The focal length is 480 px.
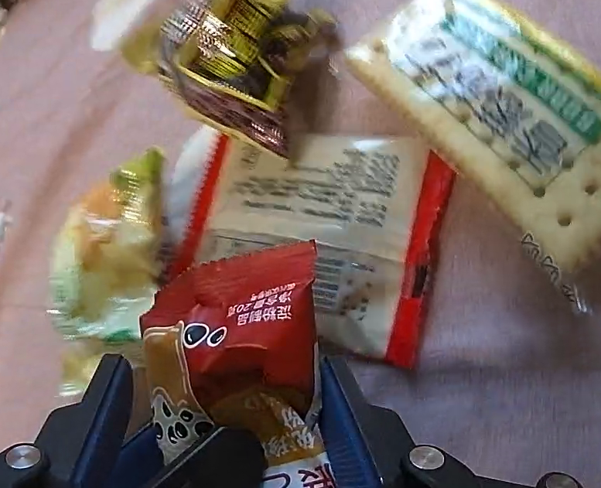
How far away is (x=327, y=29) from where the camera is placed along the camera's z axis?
0.569ft

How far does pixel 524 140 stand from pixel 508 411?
0.067 m

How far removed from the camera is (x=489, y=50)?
12.1 centimetres

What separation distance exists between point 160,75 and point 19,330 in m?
0.158

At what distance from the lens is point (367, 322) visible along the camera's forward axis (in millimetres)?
131

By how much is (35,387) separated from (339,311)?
0.524ft

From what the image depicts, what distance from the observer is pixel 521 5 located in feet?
0.459

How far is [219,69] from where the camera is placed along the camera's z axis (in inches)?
5.47

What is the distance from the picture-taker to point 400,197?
0.447ft

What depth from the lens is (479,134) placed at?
0.115m

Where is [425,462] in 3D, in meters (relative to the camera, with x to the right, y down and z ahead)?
(0.024, 0.039, 0.078)

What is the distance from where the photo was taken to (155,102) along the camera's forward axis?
21.9cm

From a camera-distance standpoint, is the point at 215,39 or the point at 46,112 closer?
the point at 215,39

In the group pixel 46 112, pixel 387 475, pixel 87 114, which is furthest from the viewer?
pixel 46 112

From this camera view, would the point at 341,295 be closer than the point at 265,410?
No

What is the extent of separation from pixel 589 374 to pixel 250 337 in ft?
0.281

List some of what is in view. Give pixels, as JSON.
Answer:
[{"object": "red-and-white packet", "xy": [326, 234]}]

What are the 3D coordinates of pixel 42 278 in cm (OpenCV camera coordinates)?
(-13.3, 1.8, 22.1)
